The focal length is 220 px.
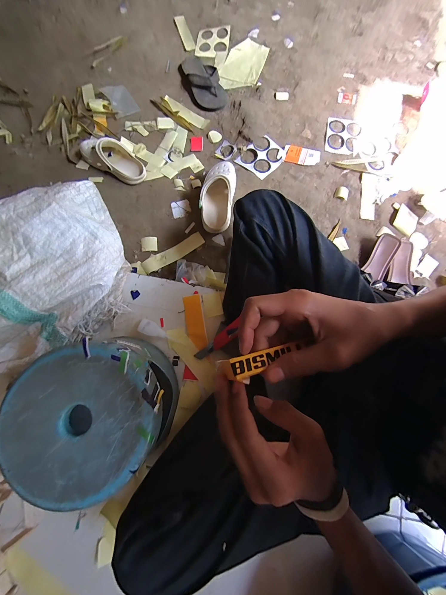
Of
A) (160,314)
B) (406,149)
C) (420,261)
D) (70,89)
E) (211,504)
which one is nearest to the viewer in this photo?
(211,504)

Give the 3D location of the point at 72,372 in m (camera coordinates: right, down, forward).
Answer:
(-0.231, 0.114, 0.339)

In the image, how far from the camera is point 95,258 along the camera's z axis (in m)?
0.447

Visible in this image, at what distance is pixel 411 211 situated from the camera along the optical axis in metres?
0.699

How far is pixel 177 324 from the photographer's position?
1.698ft

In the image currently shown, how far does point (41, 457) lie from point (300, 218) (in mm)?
580

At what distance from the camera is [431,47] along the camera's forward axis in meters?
0.819

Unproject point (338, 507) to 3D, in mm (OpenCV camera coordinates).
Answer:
(116, 210, 222)

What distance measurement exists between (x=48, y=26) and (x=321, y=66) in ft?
3.584

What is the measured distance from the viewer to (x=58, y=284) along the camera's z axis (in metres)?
0.404

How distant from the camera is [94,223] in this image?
463 mm

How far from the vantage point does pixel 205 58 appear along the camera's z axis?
2.856 ft

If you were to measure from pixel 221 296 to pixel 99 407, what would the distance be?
1.033 feet

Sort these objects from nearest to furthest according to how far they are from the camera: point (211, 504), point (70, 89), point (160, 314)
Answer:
point (211, 504) < point (160, 314) < point (70, 89)

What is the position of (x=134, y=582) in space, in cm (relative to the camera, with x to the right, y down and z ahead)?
(-11.2, 36.1, 28.0)

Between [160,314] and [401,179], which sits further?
[401,179]

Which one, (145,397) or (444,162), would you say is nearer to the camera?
(145,397)

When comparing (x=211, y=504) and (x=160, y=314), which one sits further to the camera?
(x=160, y=314)

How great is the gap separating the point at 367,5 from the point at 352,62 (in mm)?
326

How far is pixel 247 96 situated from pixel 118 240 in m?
0.749

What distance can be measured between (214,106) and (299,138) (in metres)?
0.339

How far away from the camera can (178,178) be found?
30.41 inches

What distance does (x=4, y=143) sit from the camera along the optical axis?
76.8cm
